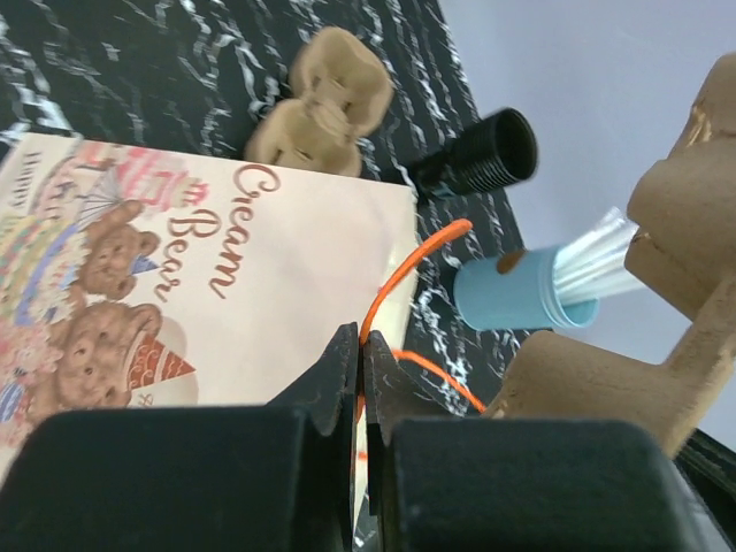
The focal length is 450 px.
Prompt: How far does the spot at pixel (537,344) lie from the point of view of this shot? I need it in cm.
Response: Roughly 13.1 centimetres.

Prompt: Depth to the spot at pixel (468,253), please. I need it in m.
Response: 0.674 metres, roughly.

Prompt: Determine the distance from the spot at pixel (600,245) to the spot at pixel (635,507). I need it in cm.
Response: I'd say 57.7 centimetres.

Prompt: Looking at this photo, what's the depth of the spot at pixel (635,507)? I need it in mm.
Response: Around 30 millimetres.

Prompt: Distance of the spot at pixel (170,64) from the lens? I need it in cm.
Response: 44.1 centimetres.

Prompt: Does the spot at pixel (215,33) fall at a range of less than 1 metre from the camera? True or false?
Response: true

